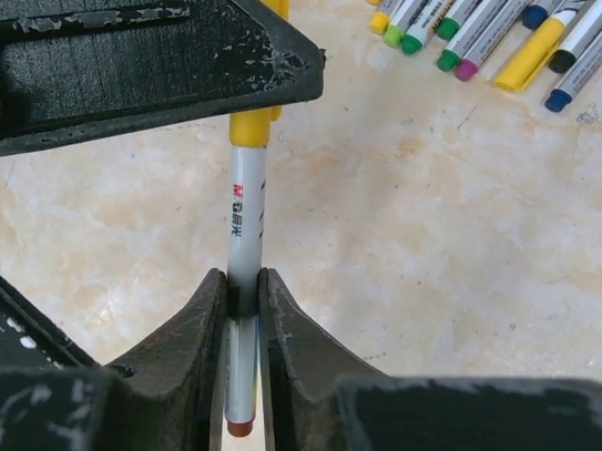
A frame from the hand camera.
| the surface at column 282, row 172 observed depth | 28 cm |
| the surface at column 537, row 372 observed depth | 24 cm |
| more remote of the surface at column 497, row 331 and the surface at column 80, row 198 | The surface at column 80, row 198 |
